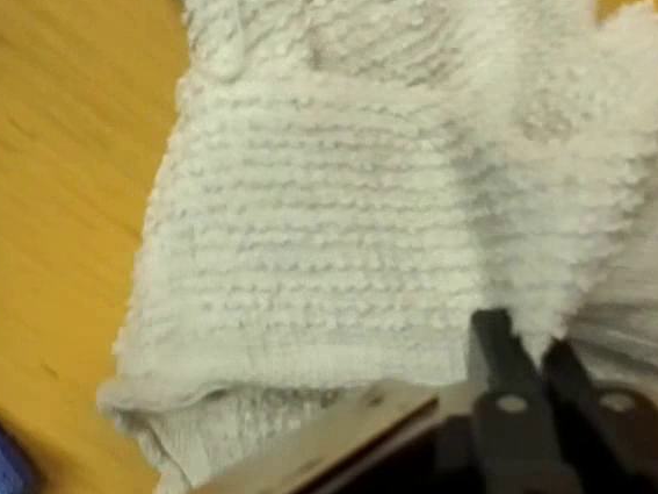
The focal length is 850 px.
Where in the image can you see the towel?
[327,222]

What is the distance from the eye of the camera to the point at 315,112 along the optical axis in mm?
181

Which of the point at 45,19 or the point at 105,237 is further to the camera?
the point at 105,237

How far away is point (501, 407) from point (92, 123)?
15.8 centimetres

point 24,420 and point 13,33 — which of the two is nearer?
point 13,33

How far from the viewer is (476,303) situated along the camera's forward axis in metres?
0.17

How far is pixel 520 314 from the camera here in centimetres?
15.6

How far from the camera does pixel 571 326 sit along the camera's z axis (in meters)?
0.16

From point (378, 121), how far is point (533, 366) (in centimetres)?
6.5

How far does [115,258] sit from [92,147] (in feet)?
0.11

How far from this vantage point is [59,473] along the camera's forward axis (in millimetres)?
298

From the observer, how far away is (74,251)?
0.26m

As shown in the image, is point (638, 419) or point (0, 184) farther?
point (0, 184)

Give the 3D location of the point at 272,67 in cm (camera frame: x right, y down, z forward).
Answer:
(-1.2, -3.8, 18.2)

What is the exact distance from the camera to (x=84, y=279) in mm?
263

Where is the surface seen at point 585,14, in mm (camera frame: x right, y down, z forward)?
(52, -47, 173)

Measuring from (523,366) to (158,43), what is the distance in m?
0.14

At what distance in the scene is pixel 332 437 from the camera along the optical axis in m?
0.12
